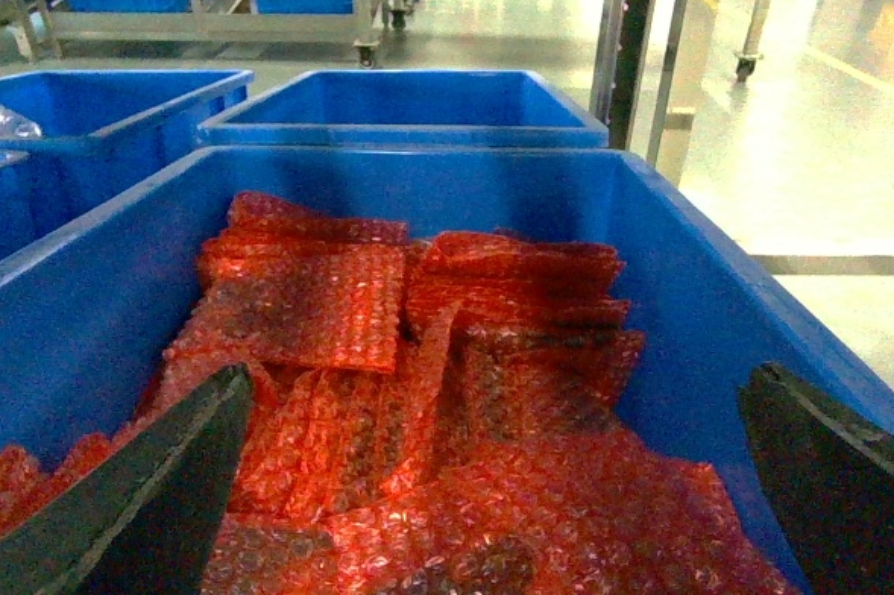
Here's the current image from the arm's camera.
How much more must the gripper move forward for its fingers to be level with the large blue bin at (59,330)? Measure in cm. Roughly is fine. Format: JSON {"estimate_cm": 15}
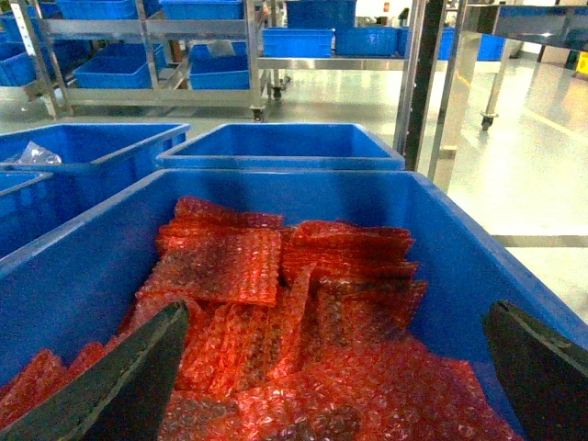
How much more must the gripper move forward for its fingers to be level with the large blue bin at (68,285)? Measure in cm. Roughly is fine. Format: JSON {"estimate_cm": 15}
